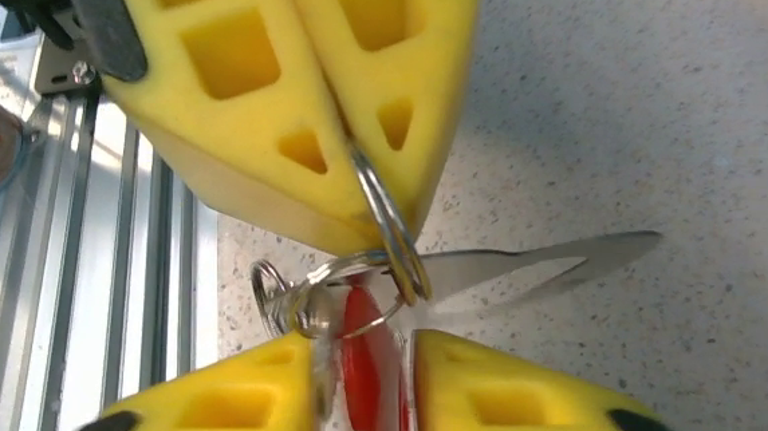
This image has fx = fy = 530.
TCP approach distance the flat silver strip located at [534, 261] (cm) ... 14.8
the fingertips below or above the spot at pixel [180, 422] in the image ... above
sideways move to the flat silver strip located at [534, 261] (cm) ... right: 8.5
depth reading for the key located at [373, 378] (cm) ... 8.9
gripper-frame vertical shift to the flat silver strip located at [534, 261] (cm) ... down: 9.1
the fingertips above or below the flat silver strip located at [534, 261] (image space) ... below
